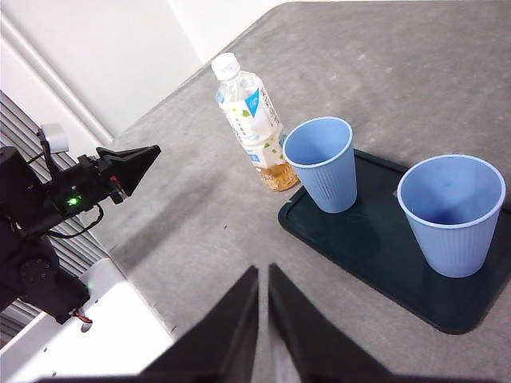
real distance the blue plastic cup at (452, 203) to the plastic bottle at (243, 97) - 25.8 centimetres
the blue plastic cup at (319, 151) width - 7.3 centimetres
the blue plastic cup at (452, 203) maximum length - 11.2 centimetres
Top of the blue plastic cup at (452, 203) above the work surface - 10.8 centimetres
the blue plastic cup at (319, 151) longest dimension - 11.8 centimetres
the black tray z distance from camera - 42.4 centimetres
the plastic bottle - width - 5.8 centimetres
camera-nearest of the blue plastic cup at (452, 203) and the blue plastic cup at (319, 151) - the blue plastic cup at (452, 203)
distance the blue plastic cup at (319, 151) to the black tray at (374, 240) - 13.0 centimetres
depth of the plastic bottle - 43.3 centimetres
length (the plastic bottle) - 20.9 centimetres
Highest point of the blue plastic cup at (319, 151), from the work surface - 10.6 centimetres
